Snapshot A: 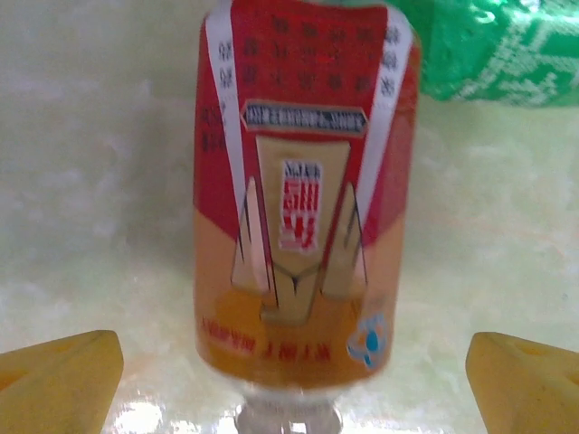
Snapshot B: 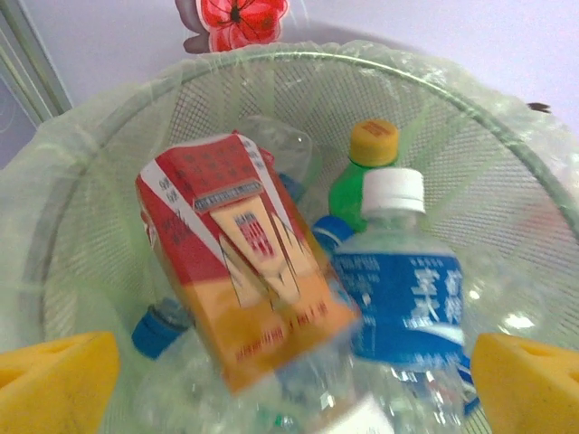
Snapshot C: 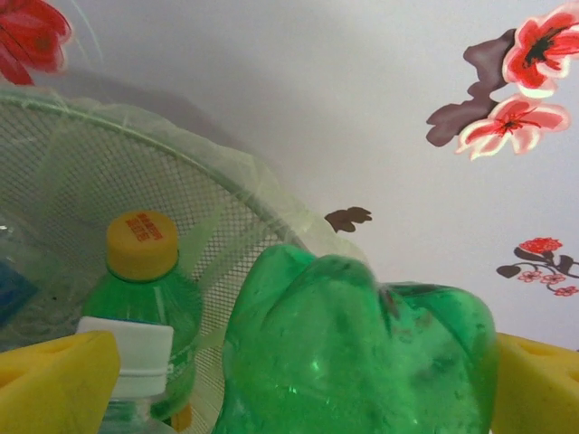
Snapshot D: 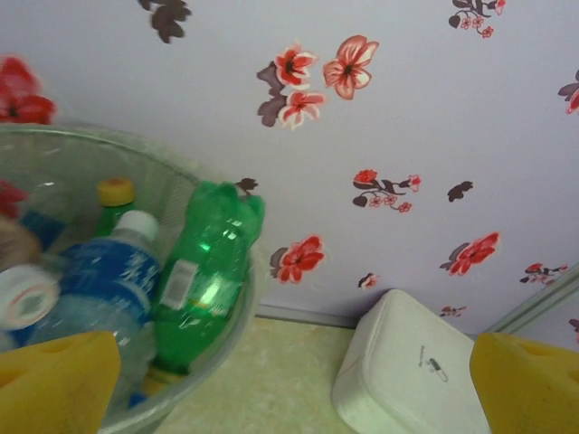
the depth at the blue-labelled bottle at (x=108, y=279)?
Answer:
It's about 9.2 inches away.
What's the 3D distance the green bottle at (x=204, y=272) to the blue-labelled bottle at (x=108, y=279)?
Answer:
They're about 2.4 inches apart.
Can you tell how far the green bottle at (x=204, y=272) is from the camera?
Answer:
9.8 inches, roughly.
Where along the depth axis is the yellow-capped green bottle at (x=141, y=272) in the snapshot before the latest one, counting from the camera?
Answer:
The depth is 6.2 inches.
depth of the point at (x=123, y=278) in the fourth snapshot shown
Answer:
I'd estimate 9.4 inches.
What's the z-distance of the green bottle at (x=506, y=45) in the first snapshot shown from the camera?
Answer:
Looks like 3.7 inches.
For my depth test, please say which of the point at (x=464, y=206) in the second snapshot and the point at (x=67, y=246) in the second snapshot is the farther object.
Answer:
The point at (x=464, y=206) in the second snapshot lies farther out.
